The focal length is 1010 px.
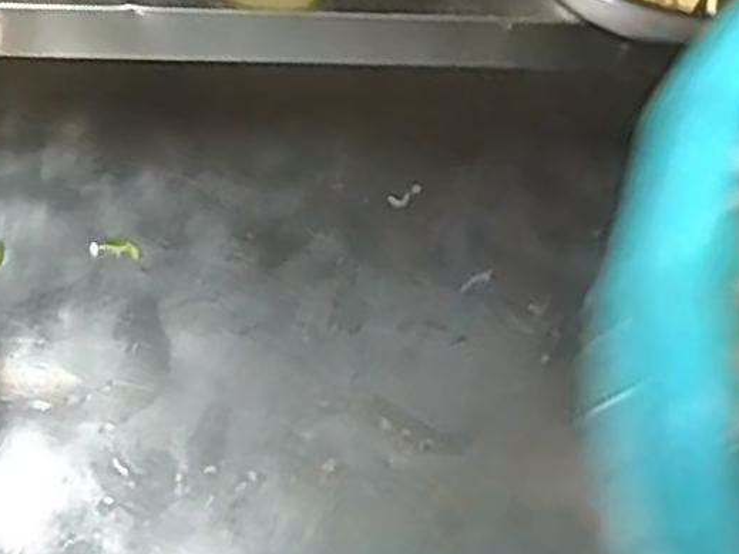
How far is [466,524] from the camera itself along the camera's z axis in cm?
70.6

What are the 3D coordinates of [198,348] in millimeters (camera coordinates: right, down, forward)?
(-124, 51, 728)

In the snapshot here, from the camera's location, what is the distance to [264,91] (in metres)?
0.811

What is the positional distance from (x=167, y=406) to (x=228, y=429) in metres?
0.045

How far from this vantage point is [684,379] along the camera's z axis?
0.243 metres

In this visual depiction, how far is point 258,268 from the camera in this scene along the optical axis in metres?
0.761

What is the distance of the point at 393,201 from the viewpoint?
0.799 m

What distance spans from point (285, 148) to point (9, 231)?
22.6 cm

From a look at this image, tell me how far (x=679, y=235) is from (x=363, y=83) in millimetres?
578

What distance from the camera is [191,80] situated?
31.74 inches

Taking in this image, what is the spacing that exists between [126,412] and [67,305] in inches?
3.73

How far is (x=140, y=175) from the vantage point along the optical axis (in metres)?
0.774

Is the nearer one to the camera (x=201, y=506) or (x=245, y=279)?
(x=201, y=506)

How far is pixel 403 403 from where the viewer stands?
0.734 m

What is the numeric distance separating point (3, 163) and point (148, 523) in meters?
0.303

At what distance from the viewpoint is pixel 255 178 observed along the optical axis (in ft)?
2.634

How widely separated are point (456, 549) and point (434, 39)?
37.8 centimetres

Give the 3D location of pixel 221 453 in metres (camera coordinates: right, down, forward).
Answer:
(-0.103, 0.120, 0.702)

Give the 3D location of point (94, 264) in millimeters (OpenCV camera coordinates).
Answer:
(-207, -10, 746)
